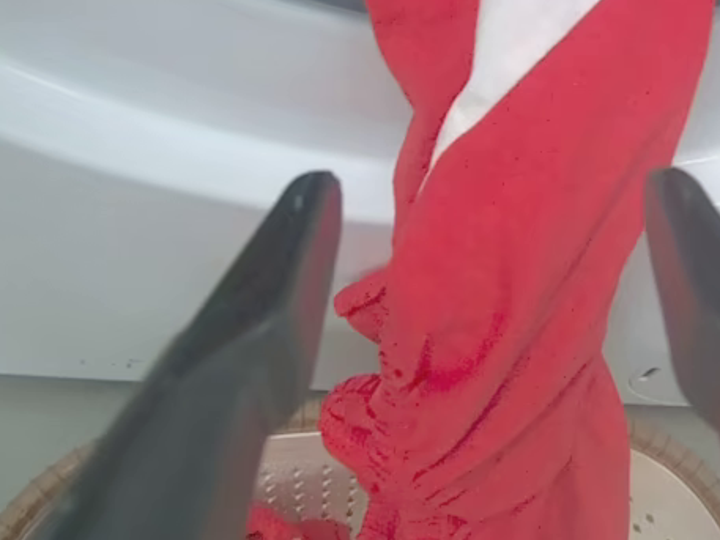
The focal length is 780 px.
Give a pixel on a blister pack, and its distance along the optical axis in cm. not in frame
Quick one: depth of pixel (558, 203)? 19.9 cm
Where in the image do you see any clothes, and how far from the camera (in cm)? (527, 76), 18.6 cm
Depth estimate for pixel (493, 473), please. 26.8 cm
